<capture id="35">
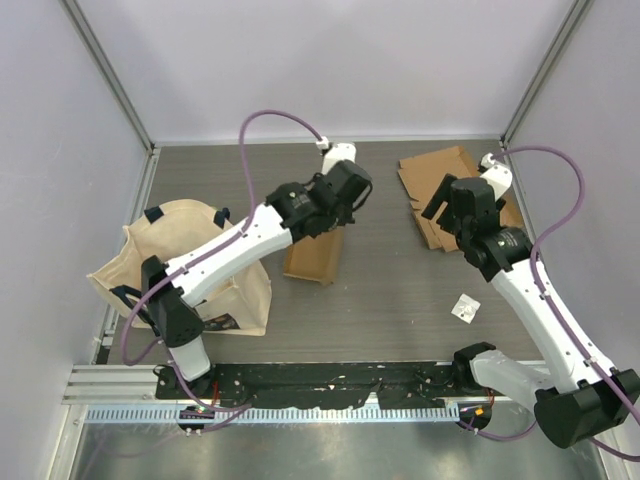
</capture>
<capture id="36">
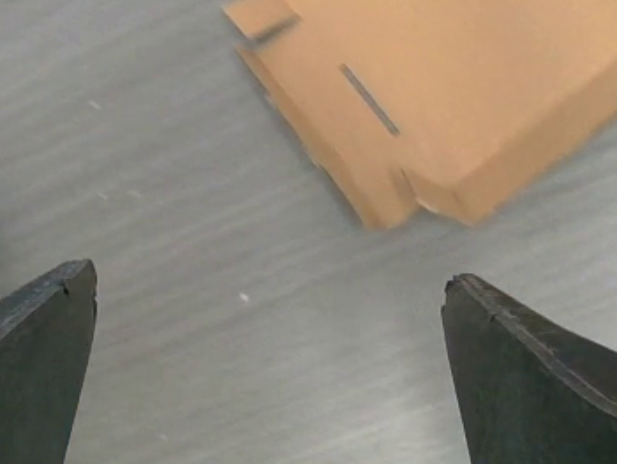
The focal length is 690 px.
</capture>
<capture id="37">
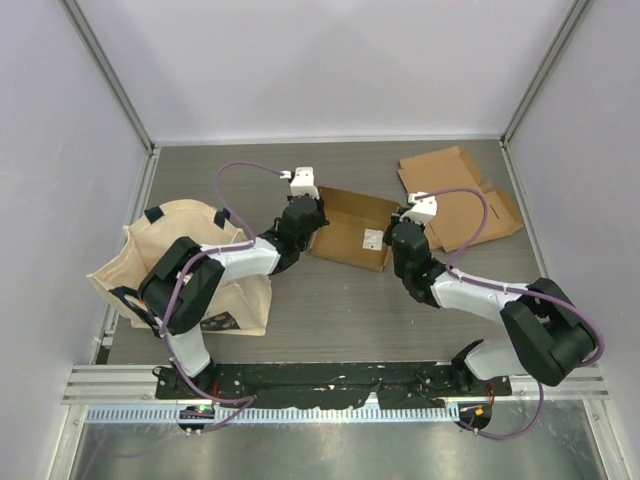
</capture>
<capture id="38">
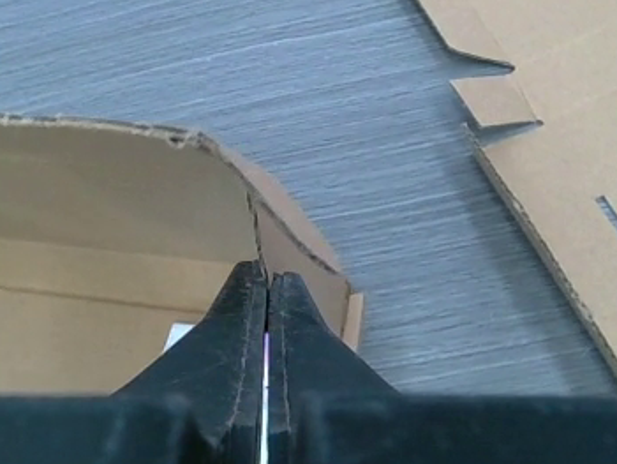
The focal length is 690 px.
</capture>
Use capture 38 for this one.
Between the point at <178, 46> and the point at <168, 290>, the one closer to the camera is the point at <168, 290>.
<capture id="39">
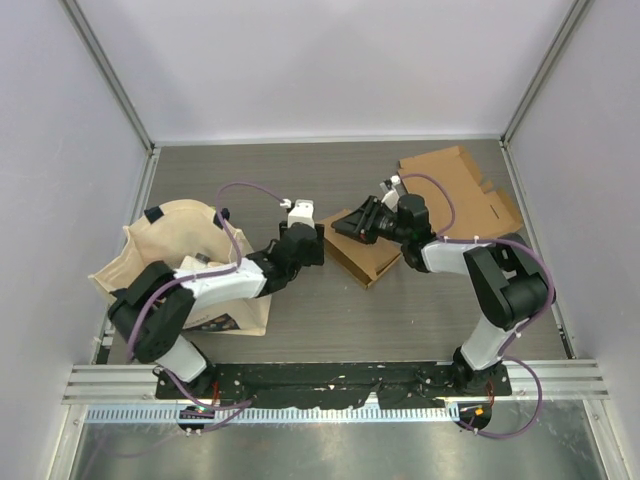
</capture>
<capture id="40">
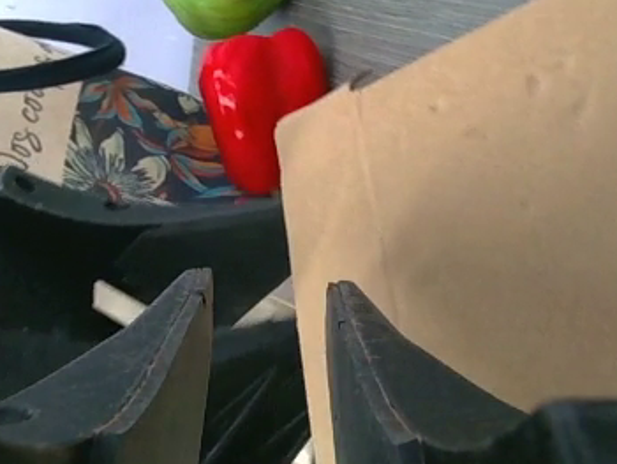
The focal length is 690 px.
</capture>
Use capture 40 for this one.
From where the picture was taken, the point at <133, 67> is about 71.8 centimetres away.
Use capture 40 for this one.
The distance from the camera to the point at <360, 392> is 8.6 centimetres.
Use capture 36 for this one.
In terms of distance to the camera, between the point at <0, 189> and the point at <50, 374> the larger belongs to the point at <0, 189>.
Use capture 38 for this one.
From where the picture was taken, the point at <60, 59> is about 35.1 centimetres away.
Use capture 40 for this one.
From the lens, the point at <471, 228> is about 15.6 centimetres away.
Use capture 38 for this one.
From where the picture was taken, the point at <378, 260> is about 28.3 centimetres away.
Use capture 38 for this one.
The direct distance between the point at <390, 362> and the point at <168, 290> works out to 9.0 centimetres.
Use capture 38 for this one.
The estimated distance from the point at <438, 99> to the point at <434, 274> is 8.3 centimetres.
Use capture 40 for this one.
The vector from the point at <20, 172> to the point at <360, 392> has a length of 18.5 centimetres.
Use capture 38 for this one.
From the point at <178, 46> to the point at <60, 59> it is 6.4 centimetres.
